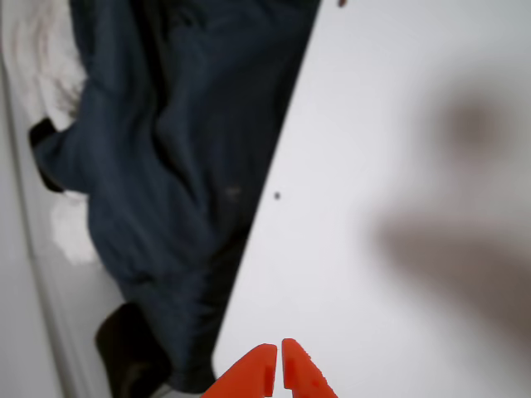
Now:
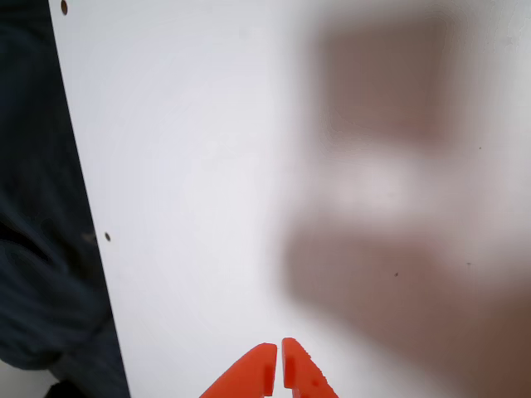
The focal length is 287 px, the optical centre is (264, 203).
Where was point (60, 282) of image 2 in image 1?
[193, 220]
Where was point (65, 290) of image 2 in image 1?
[193, 228]
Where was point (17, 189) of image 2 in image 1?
[200, 137]
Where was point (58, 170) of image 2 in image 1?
[235, 131]
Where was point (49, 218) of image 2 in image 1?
[211, 167]
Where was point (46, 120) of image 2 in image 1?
[246, 89]
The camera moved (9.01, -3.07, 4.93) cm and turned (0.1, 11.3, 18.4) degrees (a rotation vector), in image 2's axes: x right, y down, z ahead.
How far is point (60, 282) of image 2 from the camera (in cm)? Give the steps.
Same point in image 1: (193, 220)
Lens distortion: small
Without the rotation = (193, 220) rotated by (-0.1, -11.3, -18.4) degrees = (140, 254)
Disparity in x = 140 - 60 = 80 px
Pixels from centre = 140 - 264 = -124 px
Depth = (focal length × move right - pixels from centre × move ahead) / disparity = (287 × 9.01 - (-124) × 4.93) / 80 = (2585.87 - (-611.32)) / 80 = 3197.19 / 80 = 40.0 cm
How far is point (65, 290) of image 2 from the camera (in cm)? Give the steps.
Same point in image 1: (193, 228)
Lens distortion: small
Without the rotation = (193, 228) rotated by (-0.1, -11.3, -18.4) degrees = (143, 262)
Disparity in x = 143 - 65 = 78 px
Pixels from centre = 143 - 264 = -121 px
Depth = (focal length × move right - pixels from centre × move ahead) / disparity = (287 × 9.01 - (-121) × 4.93) / 78 = (2585.87 - (-596.53)) / 78 = 3182.4 / 78 = 40.8 cm
